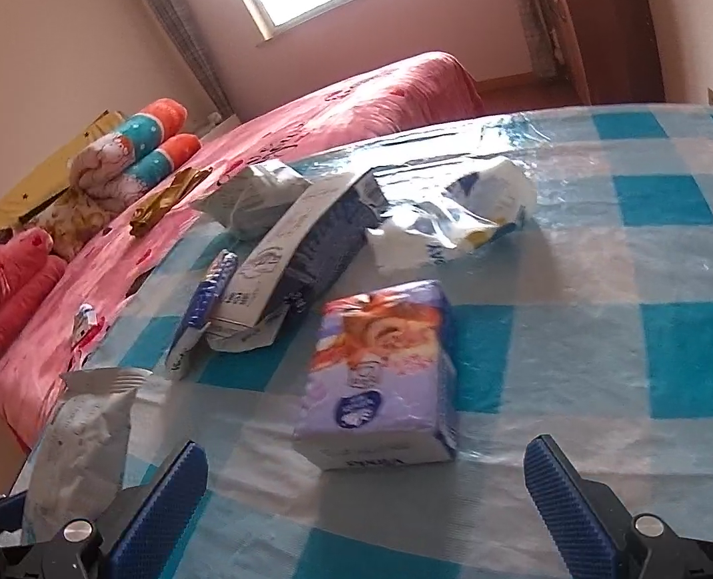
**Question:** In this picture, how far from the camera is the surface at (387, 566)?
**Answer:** About 111 mm

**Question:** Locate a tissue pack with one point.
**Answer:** (385, 370)

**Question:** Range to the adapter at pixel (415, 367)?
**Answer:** This image doesn't seem to have an adapter in it.

